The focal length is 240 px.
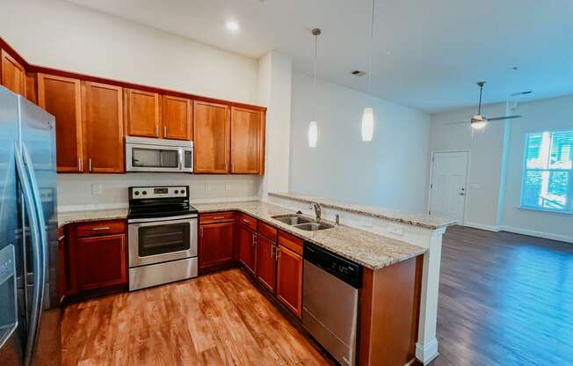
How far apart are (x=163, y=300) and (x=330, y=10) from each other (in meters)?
3.80

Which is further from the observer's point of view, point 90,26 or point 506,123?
point 506,123

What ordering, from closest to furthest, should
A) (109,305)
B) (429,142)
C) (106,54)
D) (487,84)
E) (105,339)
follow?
(105,339)
(109,305)
(106,54)
(487,84)
(429,142)

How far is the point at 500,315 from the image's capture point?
2.53 m

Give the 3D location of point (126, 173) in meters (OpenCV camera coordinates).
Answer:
(-2.12, -0.12, 3.12)

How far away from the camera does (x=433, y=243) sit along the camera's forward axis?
6.03 feet

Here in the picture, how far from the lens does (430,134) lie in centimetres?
745

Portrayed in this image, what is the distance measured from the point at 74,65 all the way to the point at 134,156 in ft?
4.07

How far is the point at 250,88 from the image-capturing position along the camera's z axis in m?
4.04

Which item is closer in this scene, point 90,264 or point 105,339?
point 105,339

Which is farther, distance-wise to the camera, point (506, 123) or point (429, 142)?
point (429, 142)

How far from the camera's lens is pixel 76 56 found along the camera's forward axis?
279cm

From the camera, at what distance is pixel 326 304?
1.85 metres

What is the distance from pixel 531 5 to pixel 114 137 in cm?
488

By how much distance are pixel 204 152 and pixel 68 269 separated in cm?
197

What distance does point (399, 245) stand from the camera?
1.93 m

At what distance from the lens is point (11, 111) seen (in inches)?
41.0

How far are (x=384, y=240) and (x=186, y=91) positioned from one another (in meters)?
3.30

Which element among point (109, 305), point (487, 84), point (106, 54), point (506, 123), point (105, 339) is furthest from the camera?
point (506, 123)

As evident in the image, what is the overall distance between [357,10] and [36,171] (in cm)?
323

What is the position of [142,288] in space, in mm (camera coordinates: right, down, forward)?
(-1720, 1257, 2818)

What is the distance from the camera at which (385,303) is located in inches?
64.3

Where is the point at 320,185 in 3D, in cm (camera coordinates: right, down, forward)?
(71, 5, 497)
